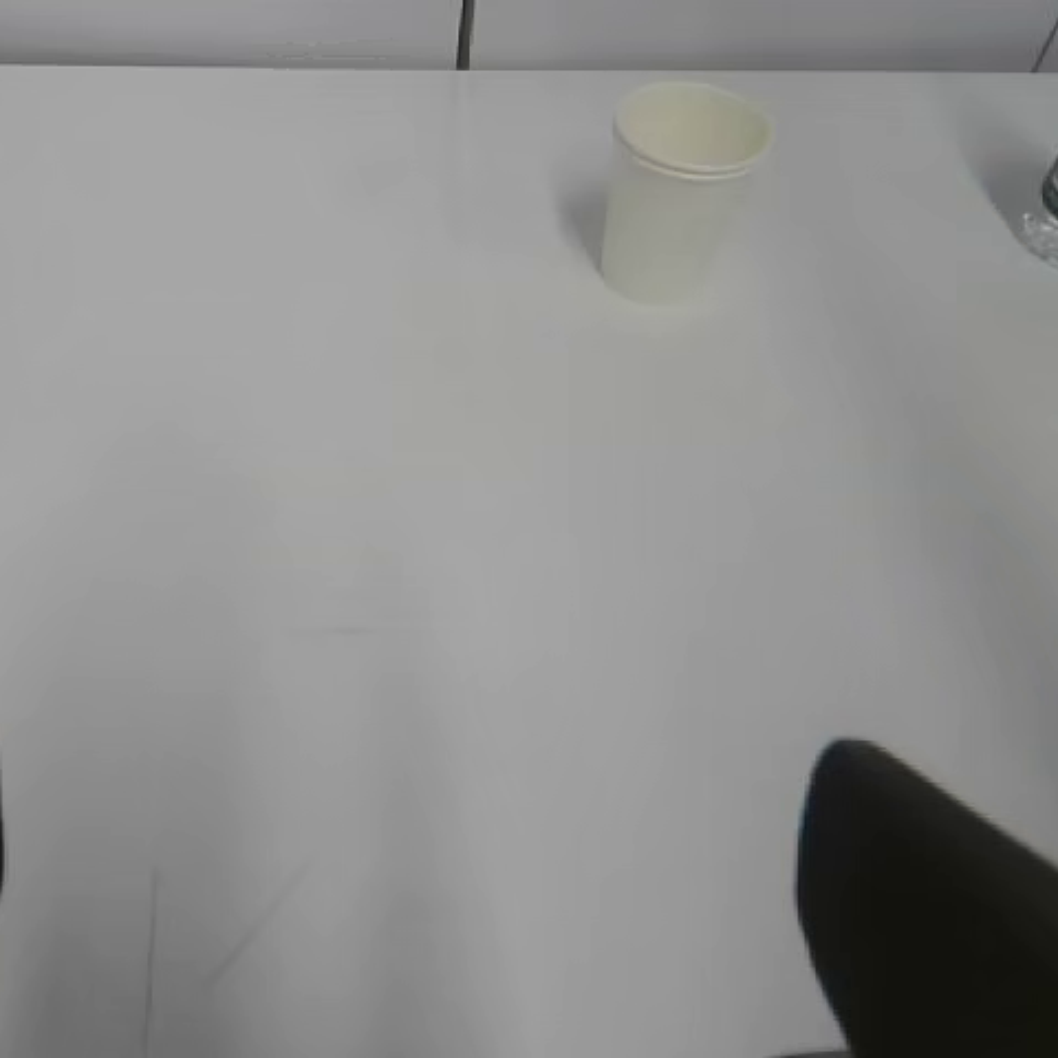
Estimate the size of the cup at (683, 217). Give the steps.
Actual span ≈ 10.0 cm
Edge pixels: (675, 298), (697, 83)
Span in the image = √((697 − 675)² + (298 − 83)²) = 216 px
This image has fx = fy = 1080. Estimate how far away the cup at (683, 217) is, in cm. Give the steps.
Distance = focal length × actual span ÷ span in the image = 1080 × 10.0 ÷ 216 = 50.0 cm
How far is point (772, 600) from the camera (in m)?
0.42
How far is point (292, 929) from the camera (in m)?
0.33
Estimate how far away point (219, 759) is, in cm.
36.8
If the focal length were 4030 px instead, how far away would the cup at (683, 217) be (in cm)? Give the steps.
Distance = focal length × actual span ÷ span in the image = 4030 × 10.0 ÷ 216 = 186.6 cm
